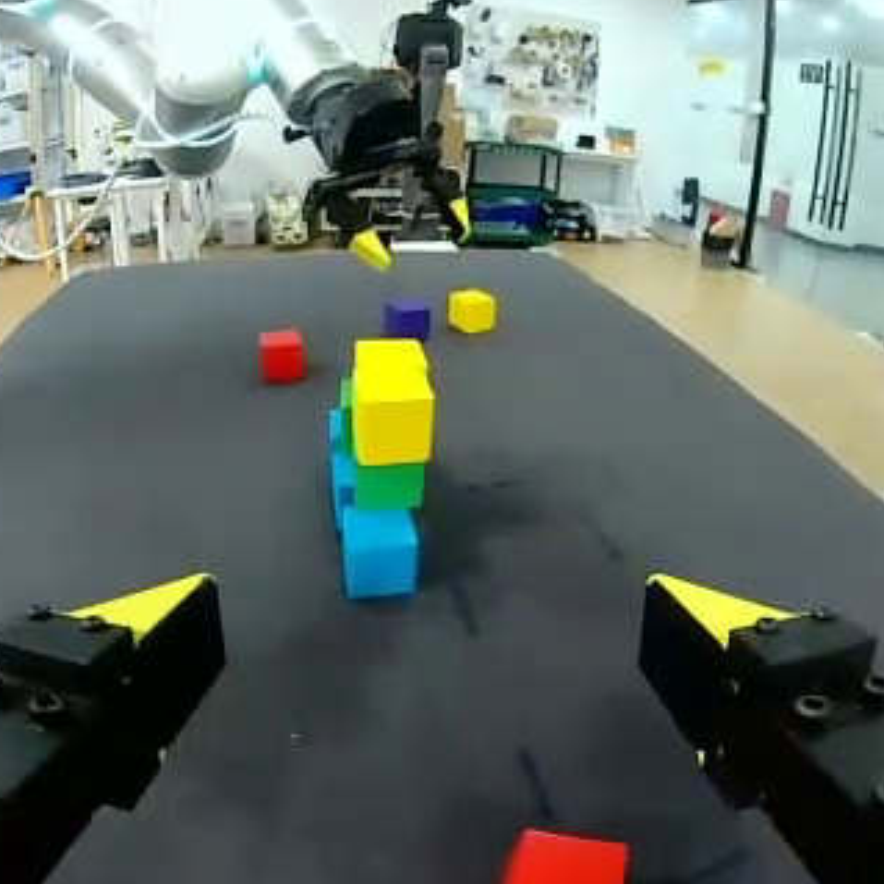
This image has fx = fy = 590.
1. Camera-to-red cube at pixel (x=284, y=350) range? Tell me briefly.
The red cube at pixel (x=284, y=350) sits about 16.6 inches away.
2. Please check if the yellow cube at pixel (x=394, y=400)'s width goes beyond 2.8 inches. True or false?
false
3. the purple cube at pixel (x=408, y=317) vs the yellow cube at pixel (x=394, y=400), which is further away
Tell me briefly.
The purple cube, it's more distant.
